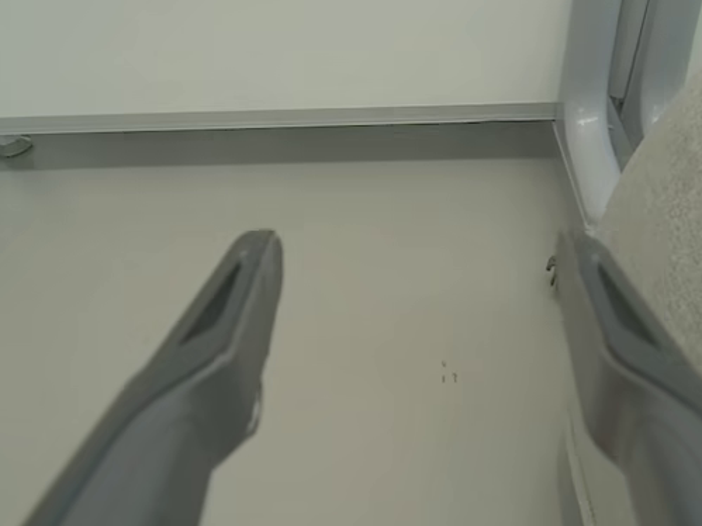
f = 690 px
Prompt: Which is nearest the camera out of the spot at (630, 436) and the spot at (519, 220)?
Response: the spot at (630, 436)

Prompt: Which of the spot at (691, 169) and the spot at (601, 40) is the camera farther from?
Response: the spot at (601, 40)

Prompt: Give the 3D distance separating the spot at (317, 336) and the spot at (630, 436). Give it in inches. Round it.
Response: approximately 19 in

